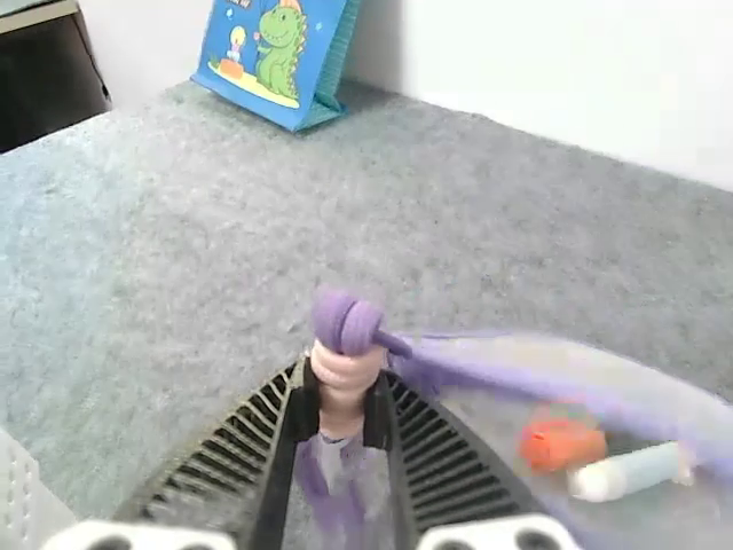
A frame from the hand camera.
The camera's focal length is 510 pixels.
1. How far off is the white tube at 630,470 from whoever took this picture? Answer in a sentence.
The distance between the lens and the white tube at 630,470 is 9.4 inches.
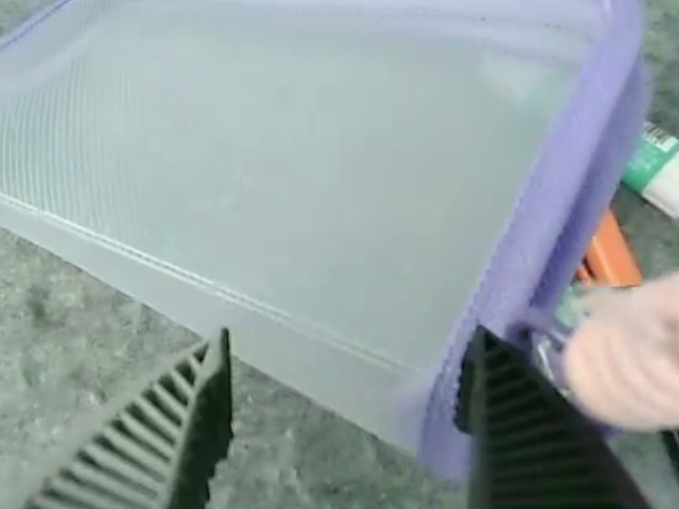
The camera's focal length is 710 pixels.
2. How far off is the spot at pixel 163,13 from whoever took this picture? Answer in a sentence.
The distance between the lens and the spot at pixel 163,13 is 11.1 inches.
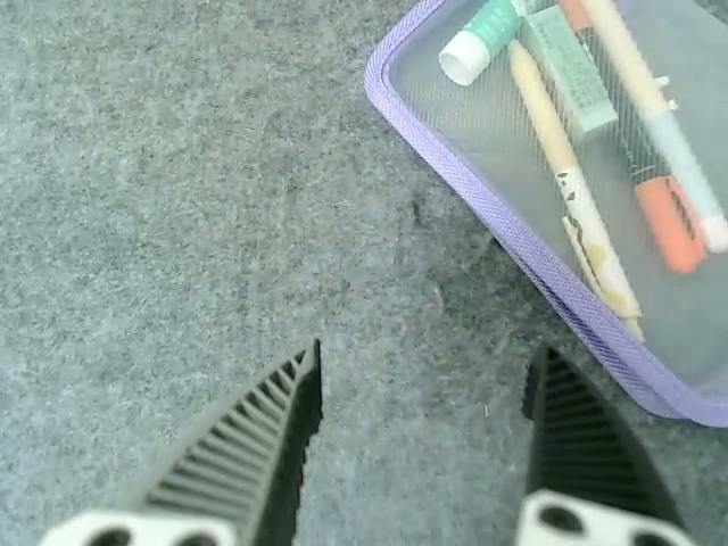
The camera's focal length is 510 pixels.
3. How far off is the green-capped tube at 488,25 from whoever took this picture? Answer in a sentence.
The distance between the lens and the green-capped tube at 488,25 is 9.3 inches.
